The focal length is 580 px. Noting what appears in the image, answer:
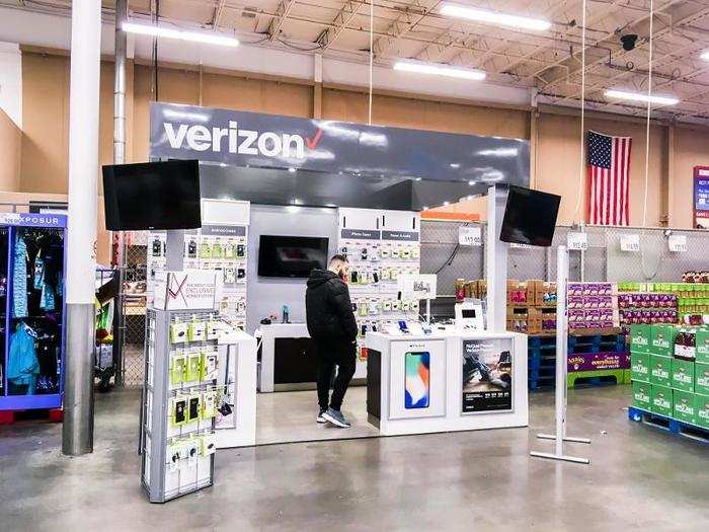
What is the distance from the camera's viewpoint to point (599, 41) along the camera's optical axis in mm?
11617

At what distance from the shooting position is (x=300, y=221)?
28.4ft

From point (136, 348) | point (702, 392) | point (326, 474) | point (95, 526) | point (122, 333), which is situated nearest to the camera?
point (95, 526)

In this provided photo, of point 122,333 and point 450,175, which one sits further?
point 122,333

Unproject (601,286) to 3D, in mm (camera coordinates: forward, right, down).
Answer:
(8602, 3681, 302)

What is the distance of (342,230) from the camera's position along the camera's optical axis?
850cm

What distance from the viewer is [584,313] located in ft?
27.7

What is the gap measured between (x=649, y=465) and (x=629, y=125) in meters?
12.9

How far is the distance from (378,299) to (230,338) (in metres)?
3.72

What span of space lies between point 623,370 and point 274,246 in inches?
218

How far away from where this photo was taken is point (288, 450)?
5.12m

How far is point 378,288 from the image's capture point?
8703 mm

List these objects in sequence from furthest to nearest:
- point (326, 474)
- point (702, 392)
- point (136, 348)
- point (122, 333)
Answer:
point (136, 348) → point (122, 333) → point (702, 392) → point (326, 474)

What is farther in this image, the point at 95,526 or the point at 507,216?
the point at 507,216

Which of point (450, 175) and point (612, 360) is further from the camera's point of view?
point (612, 360)

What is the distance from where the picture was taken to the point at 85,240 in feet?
16.2

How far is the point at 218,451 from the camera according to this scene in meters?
5.06

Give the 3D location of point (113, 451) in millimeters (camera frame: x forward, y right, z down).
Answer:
(5043, -2105, 1622)

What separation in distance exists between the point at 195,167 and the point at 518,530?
3.49 m

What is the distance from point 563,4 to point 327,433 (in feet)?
29.1

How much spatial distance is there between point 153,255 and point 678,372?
6.58 meters

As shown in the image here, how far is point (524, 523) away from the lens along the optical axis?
3.64m

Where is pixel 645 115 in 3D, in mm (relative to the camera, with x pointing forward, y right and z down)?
(15539, 7852, -4069)
